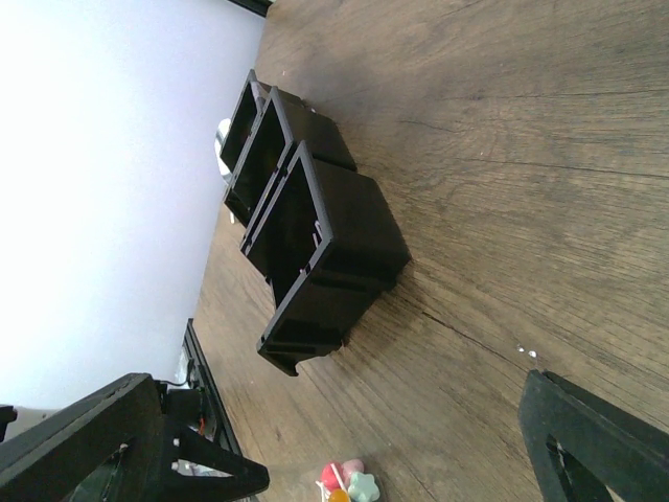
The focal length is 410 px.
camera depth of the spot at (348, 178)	0.34 metres
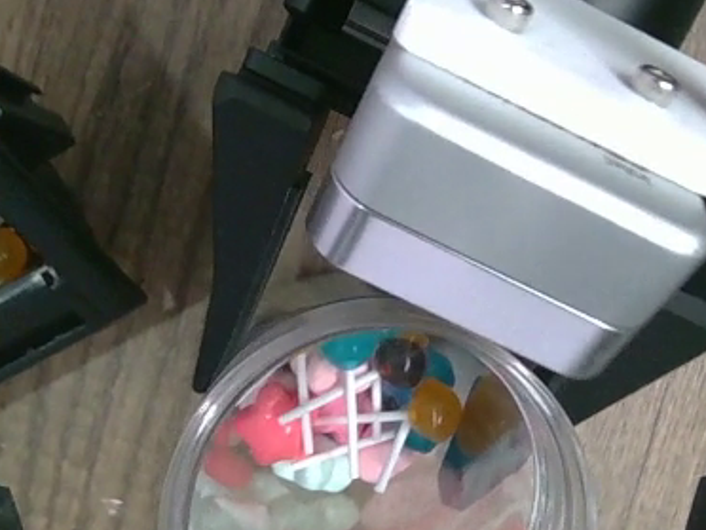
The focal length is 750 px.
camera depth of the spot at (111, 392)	0.23 metres
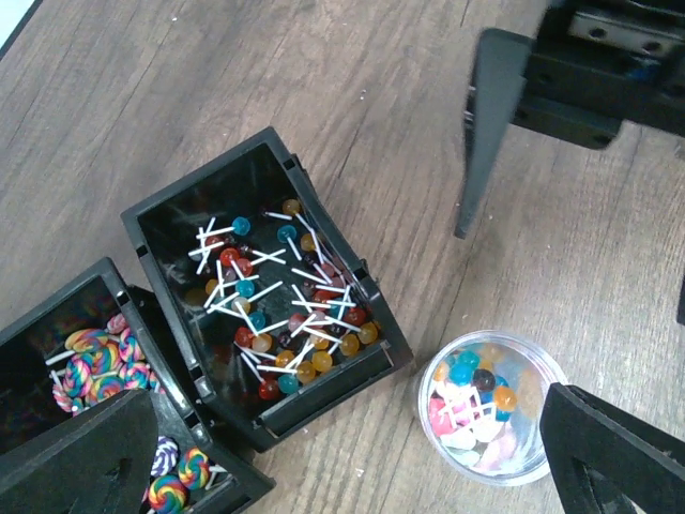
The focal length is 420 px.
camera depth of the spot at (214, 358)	0.27 metres
